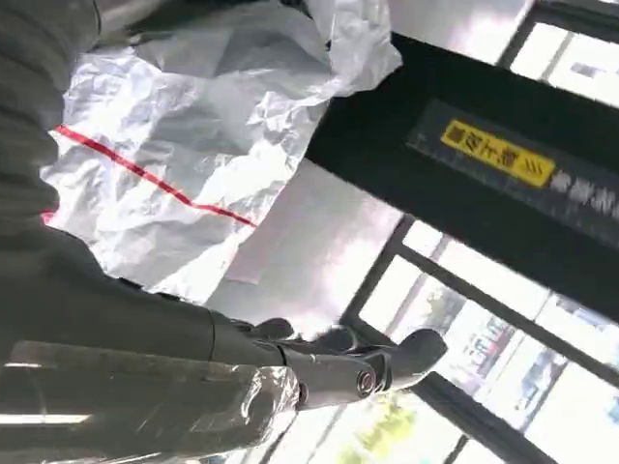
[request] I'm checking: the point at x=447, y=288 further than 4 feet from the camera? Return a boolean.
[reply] True
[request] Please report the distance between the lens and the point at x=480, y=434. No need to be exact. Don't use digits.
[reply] Seven feet.
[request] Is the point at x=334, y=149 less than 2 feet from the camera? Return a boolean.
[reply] True
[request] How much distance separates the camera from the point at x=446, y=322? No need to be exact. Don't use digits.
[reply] Eight feet.
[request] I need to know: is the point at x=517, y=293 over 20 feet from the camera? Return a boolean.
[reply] False
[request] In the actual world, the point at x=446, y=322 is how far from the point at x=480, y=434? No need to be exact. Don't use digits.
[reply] Two feet.
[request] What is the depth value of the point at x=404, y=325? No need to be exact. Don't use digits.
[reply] Eight feet.
